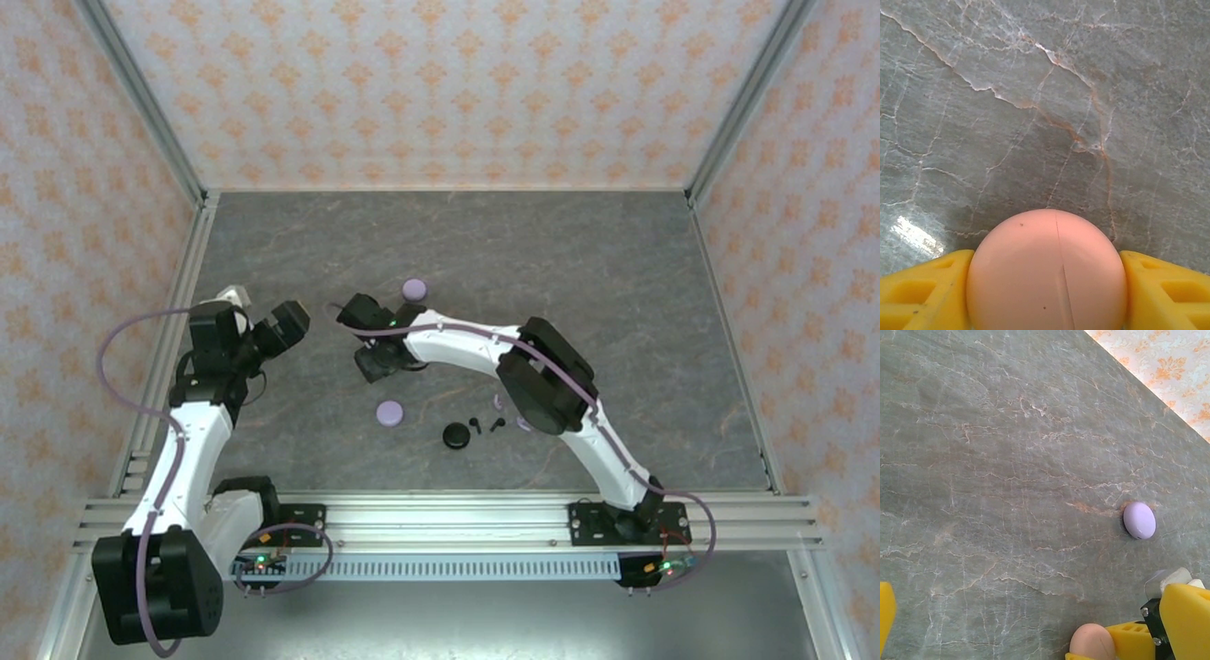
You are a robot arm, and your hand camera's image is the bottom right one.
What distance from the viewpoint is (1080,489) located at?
0.33 metres

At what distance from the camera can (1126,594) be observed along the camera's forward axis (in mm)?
324

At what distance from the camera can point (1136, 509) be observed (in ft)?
1.16

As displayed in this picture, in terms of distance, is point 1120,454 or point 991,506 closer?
point 991,506

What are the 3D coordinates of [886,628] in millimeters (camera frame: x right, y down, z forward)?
(-51, 43, 82)

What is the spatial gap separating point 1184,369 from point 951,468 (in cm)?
47.7

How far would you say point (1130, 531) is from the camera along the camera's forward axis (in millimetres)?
350

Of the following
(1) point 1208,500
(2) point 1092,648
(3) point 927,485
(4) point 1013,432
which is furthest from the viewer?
(1) point 1208,500

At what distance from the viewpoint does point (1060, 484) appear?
31.4 centimetres

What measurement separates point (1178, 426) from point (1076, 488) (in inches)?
13.30

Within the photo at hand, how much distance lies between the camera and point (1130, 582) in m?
0.34

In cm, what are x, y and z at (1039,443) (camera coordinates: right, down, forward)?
(-0.6, -5.9, 31.4)

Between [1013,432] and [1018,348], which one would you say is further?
[1018,348]

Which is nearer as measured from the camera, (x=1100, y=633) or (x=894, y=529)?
(x=894, y=529)

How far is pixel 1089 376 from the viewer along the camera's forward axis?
41.8 centimetres

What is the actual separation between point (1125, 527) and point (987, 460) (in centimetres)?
20.1

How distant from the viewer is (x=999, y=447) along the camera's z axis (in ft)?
0.92

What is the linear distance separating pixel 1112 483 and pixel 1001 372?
0.20 m

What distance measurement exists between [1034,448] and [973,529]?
0.398 ft

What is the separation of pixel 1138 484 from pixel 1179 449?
179 mm

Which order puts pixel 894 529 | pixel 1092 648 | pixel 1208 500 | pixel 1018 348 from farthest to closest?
1. pixel 1208 500
2. pixel 1018 348
3. pixel 1092 648
4. pixel 894 529

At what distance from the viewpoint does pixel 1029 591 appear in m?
0.25

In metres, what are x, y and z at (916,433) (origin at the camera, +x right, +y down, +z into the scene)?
(-0.114, -0.055, 0.231)
